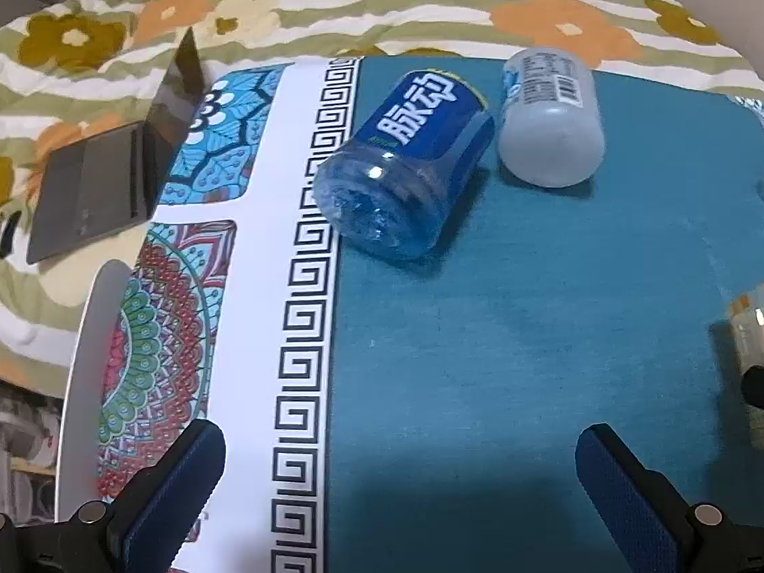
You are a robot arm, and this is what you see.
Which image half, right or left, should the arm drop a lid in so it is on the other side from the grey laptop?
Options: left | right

right

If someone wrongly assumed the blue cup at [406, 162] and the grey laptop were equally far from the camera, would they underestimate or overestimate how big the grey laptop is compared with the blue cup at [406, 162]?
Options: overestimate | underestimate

underestimate

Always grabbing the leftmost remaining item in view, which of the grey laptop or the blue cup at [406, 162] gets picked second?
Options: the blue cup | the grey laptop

the blue cup

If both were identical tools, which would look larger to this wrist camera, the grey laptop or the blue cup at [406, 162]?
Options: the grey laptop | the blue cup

the blue cup

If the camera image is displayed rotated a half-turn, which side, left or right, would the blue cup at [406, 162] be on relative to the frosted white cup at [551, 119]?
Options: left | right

right

